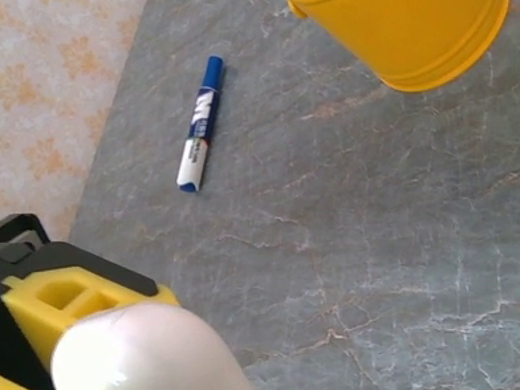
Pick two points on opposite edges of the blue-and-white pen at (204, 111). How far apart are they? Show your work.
Real span ~ 13.0 cm
Edges: (186, 191), (217, 57)
Span in the image = sqrt((217 - 186)**2 + (191 - 57)**2) = 138 px
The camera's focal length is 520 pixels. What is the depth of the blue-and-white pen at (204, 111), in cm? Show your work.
Distance = focal length * real span / span in the image = 520 * 13.0 / 138 = 49.0 cm
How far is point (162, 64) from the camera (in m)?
0.581
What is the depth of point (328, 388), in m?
0.314
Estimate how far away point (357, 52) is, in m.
0.302
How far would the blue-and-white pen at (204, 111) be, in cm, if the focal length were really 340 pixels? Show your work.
Distance = focal length * real span / span in the image = 340 * 13.0 / 138 = 32.0 cm
